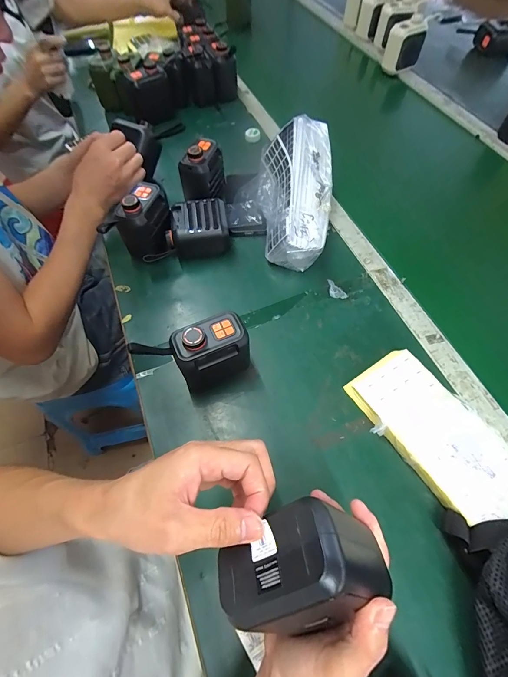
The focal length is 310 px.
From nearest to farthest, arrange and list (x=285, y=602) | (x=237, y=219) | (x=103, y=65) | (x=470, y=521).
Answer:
(x=285, y=602)
(x=470, y=521)
(x=237, y=219)
(x=103, y=65)

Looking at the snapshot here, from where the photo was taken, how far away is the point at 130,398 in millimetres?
834

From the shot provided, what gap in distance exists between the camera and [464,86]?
914 mm

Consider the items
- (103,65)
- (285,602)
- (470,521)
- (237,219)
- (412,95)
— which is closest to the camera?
(285,602)

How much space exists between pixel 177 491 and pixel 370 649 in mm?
145

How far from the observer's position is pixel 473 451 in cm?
34.8

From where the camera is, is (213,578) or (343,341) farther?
(343,341)

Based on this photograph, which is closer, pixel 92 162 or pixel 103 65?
pixel 92 162

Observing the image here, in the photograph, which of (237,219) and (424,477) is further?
(237,219)

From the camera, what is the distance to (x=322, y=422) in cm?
40.4

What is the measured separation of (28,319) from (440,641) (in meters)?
0.612

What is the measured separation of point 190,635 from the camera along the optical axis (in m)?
0.397

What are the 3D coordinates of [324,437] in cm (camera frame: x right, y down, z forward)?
(8.9, 12.4, 39.3)

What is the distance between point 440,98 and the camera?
2.476 ft

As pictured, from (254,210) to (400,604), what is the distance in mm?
580

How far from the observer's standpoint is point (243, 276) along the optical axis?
50.8cm

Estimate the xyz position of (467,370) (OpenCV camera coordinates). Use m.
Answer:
(0.296, 0.044, 0.432)

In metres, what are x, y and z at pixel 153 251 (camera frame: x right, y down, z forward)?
(-0.155, -0.135, 0.480)

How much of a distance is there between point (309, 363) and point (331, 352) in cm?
3.7

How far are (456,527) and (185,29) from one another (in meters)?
1.083

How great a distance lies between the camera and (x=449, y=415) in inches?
14.52

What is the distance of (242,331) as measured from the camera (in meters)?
0.359

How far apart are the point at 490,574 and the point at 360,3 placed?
131.3 cm
